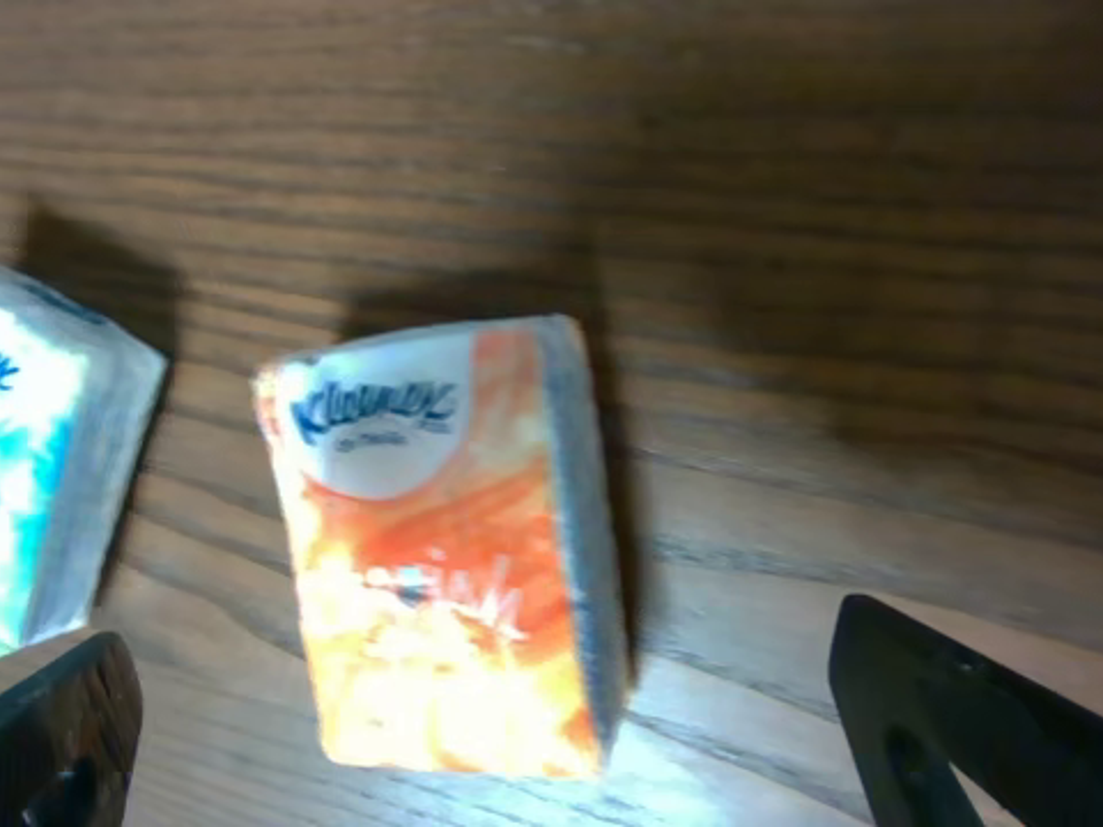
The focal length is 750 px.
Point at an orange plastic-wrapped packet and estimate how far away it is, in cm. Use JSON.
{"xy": [430, 423], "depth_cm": 11.6}
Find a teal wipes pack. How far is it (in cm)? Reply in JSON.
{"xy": [21, 382], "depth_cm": 14.6}
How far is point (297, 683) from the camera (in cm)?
16.6
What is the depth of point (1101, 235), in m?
0.108
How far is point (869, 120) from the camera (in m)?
0.117
